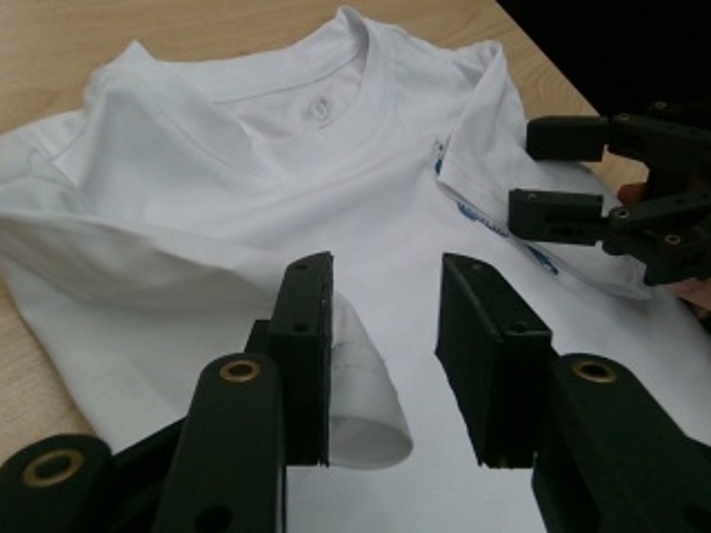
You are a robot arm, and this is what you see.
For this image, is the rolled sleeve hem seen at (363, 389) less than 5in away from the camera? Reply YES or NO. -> YES
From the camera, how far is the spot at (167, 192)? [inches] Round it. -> 6in
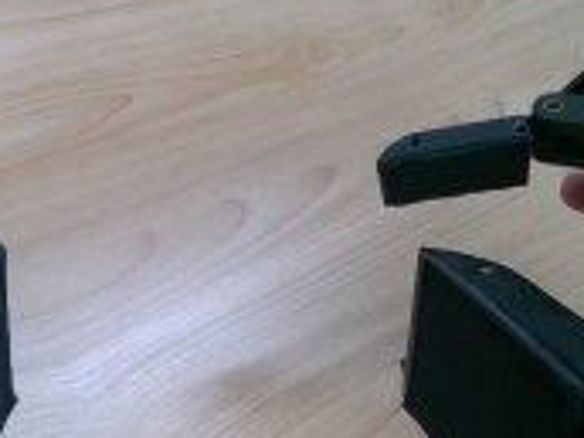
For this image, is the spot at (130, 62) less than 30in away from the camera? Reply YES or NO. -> YES
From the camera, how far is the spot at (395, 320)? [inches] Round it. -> 12in
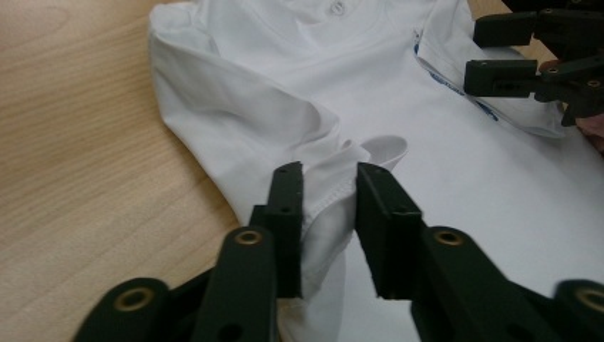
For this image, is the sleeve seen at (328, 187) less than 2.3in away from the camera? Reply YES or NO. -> NO
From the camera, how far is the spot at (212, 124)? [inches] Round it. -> 5in
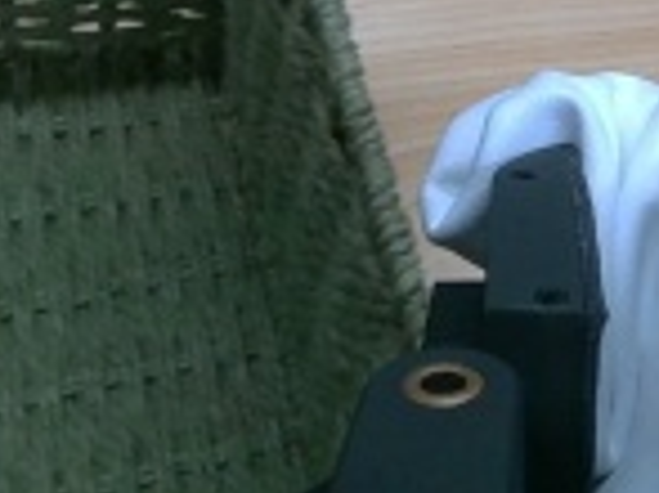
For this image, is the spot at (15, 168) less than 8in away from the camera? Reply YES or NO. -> NO
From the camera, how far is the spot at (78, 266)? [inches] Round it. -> 11in
